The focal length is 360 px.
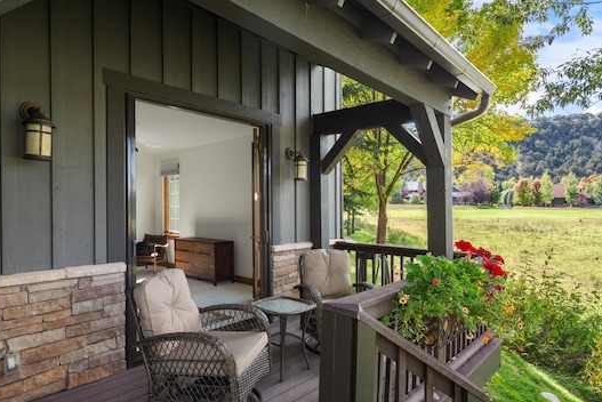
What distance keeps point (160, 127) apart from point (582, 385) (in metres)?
6.67

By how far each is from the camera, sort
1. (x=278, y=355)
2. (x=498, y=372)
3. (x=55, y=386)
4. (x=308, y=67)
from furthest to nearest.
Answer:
(x=308, y=67), (x=498, y=372), (x=278, y=355), (x=55, y=386)

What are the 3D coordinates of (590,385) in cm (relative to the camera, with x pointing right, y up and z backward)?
(314, -201, -404)

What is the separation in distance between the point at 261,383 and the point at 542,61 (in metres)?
6.51

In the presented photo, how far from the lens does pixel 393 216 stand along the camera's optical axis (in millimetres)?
8575

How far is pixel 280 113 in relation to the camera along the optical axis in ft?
15.0

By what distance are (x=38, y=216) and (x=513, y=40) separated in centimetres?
707

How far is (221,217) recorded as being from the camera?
691 cm

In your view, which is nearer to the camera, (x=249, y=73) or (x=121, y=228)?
(x=121, y=228)

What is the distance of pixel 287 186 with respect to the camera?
4.65m

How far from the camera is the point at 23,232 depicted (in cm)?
245

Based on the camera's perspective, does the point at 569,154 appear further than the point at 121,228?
Yes

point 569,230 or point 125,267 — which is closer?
point 125,267

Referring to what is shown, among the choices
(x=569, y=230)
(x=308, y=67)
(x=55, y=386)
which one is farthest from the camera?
(x=569, y=230)

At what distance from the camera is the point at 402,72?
3164 millimetres

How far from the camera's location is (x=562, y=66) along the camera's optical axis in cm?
570

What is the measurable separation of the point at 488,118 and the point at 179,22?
5.53 metres

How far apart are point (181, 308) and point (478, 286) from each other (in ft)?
6.73

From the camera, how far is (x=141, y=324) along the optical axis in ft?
7.55

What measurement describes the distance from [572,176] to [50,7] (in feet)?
27.4

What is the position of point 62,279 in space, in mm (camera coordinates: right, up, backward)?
(-1821, -596, -2587)

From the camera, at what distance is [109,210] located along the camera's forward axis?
9.52ft

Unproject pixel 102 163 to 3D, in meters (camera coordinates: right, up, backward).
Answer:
(-1.66, 0.31, -2.87)
